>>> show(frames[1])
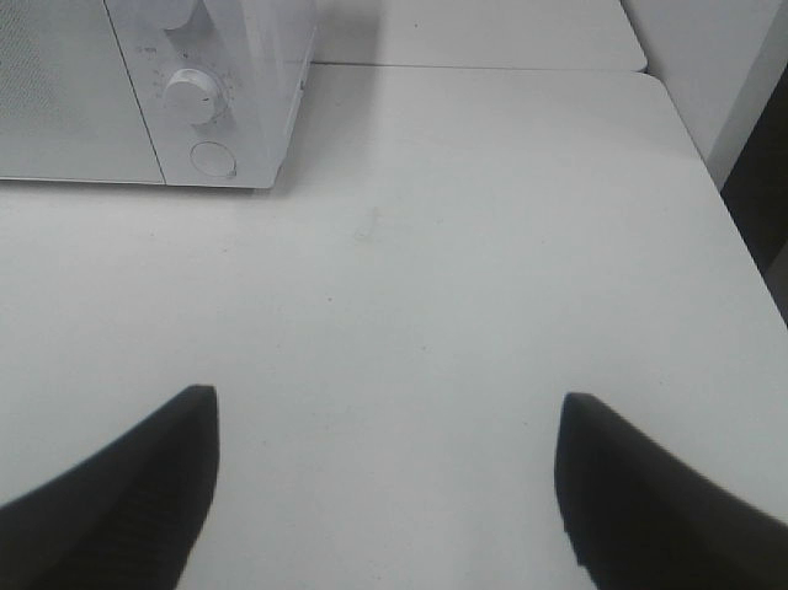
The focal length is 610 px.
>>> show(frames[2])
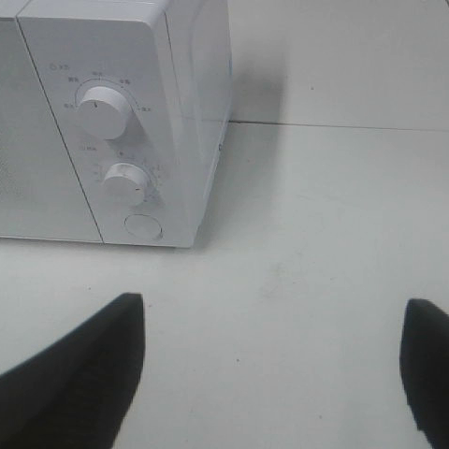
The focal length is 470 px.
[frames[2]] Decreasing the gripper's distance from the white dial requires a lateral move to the left.
